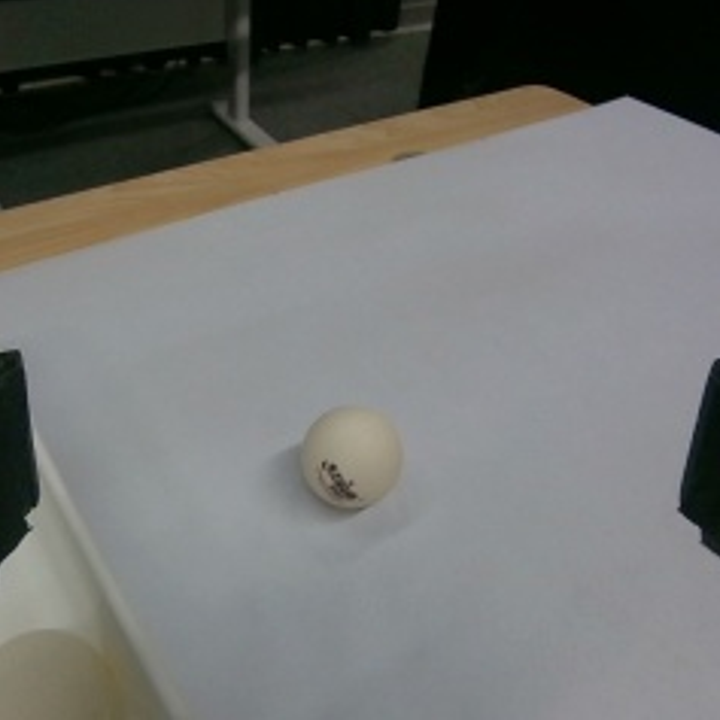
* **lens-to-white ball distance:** 0.246 m
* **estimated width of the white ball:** 0.040 m
